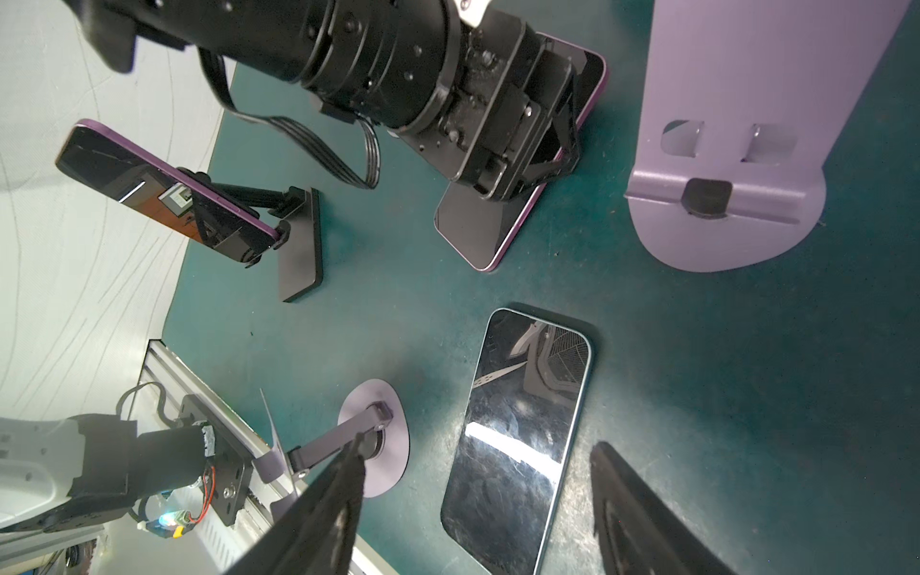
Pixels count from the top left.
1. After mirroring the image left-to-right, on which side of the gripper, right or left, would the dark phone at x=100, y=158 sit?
right
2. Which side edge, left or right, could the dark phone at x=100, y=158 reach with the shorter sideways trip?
left
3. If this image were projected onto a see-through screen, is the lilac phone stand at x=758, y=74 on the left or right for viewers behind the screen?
left
